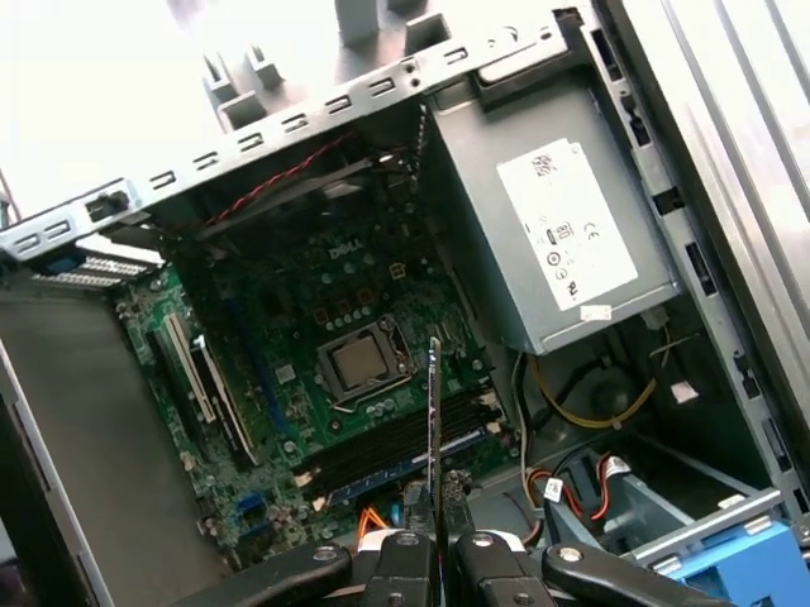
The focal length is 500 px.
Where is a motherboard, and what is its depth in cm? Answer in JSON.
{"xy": [280, 344], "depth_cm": 38.5}
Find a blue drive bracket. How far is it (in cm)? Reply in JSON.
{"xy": [743, 568], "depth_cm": 23.2}
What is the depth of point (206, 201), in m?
0.24
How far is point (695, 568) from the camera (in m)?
0.23
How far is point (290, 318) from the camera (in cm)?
38.5
